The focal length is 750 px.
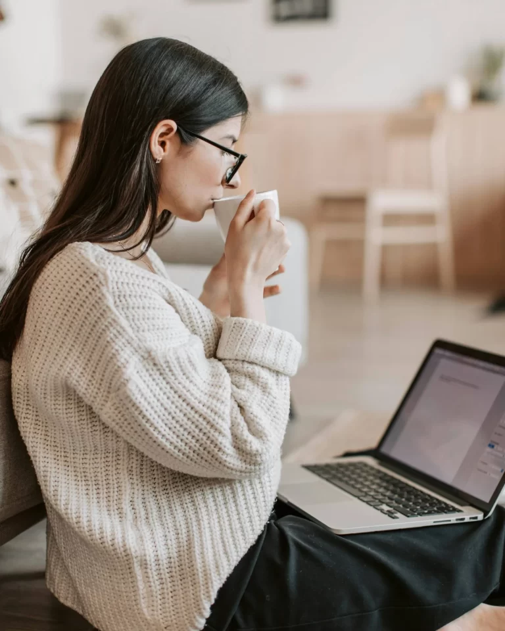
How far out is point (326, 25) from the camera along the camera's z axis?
15.8 feet

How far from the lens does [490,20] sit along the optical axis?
182 inches

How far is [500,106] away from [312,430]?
316 centimetres

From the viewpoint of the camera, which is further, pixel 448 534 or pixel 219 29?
pixel 219 29

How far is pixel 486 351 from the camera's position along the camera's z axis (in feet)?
3.78

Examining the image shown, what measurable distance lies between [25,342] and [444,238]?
3.97 metres

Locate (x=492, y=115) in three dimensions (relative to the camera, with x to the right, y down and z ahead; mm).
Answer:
(1448, -1206, 4527)

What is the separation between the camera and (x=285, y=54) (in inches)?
192

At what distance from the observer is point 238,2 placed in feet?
16.0

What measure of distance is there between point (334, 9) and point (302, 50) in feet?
1.05

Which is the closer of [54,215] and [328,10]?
[54,215]

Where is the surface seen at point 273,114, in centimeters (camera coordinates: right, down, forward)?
(14, -128, 479)

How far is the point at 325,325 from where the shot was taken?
3.59 meters

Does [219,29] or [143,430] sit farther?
[219,29]

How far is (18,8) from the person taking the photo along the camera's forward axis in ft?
14.3

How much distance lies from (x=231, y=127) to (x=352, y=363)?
199 centimetres

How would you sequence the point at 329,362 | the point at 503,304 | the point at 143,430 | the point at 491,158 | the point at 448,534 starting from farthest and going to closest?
the point at 491,158, the point at 503,304, the point at 329,362, the point at 448,534, the point at 143,430

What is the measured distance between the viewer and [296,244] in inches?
86.0

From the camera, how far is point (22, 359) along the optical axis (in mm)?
883

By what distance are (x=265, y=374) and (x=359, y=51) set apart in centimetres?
438

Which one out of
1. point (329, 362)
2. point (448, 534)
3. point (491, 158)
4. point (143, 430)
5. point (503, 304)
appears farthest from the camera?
point (491, 158)

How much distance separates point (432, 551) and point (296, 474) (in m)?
0.32

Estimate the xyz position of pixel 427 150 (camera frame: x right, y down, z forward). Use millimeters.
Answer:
(1088, -1026, 4684)
